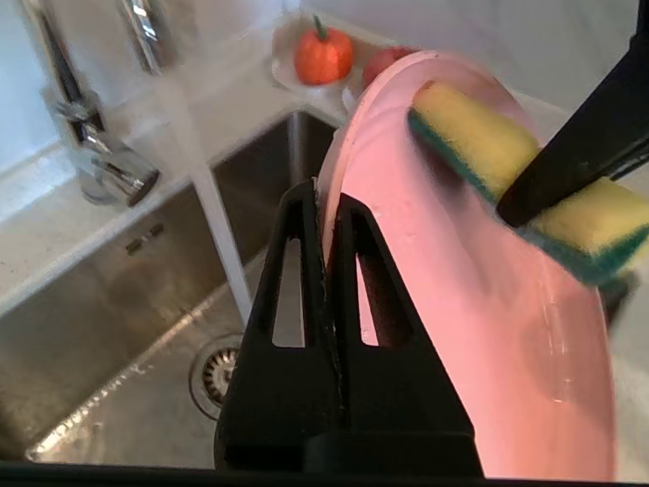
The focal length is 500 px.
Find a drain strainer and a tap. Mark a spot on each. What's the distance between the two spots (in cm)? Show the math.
Drain strainer: at (213, 365), depth ~ 65.7 cm
Tap: at (116, 173), depth ~ 44.0 cm
Difference across the image ~ 24.1 cm
Depth difference = 65.7 - 44.0 = 21.7 cm
Total distance = sqrt(difference across the image**2 + depth difference**2) = sqrt(24.1**2 + 21.7**2) = 32.4 cm
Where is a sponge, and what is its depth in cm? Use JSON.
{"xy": [592, 231], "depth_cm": 14.9}
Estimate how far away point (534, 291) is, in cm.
22.6
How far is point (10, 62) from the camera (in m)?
0.446
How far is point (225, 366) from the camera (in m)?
0.657
